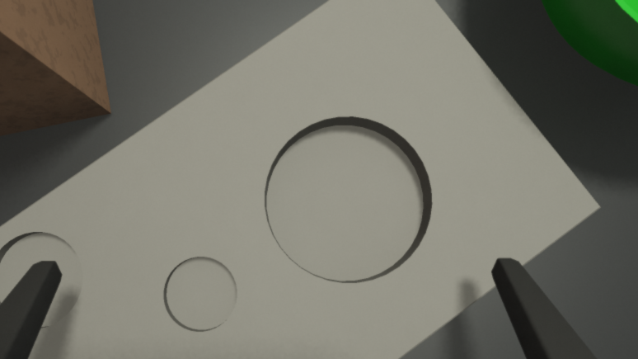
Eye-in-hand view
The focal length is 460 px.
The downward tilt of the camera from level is 81 deg.
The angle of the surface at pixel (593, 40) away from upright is 17 deg.
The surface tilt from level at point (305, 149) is 0 deg.
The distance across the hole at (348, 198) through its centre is 2 inches.
